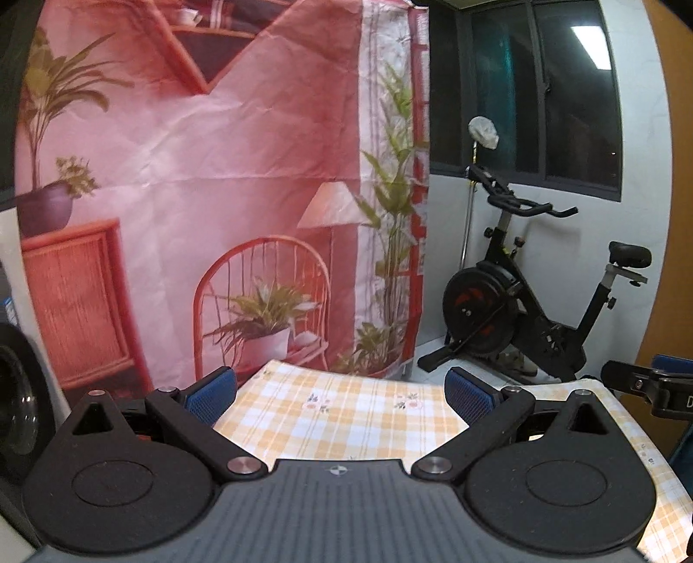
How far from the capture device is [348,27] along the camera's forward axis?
2.278 ft

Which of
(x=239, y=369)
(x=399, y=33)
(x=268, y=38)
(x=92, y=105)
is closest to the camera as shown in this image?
(x=92, y=105)

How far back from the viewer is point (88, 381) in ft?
1.601

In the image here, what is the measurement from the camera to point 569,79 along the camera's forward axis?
1.129 m

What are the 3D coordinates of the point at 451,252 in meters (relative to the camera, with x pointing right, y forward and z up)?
(0.652, 1.782, 0.235)

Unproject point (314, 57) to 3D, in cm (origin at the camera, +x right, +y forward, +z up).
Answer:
(-6.2, 66.5, 60.3)

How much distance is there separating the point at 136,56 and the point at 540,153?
72.63 inches

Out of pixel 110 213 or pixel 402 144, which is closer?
pixel 110 213

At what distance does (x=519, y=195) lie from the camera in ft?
4.848

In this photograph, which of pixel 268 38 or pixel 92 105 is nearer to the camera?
pixel 92 105

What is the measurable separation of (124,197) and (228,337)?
400 millimetres

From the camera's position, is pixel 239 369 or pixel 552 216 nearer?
pixel 239 369

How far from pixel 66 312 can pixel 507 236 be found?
5.539 feet

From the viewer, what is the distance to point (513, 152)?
63.60 inches

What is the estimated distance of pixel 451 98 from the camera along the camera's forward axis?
1656 mm

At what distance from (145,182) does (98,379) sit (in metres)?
0.404

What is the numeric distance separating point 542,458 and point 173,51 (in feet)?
2.464

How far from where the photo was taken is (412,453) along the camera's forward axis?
0.505 meters

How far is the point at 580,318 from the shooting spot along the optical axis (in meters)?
1.272

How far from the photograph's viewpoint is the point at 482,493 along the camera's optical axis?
0.159 ft

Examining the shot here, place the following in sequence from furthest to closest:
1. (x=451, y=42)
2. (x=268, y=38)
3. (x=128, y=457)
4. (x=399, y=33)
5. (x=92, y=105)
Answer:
(x=451, y=42), (x=399, y=33), (x=268, y=38), (x=92, y=105), (x=128, y=457)

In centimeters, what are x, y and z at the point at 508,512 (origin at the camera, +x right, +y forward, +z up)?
(3.0, 4.2, -3.9)

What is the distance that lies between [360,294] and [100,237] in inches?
30.08
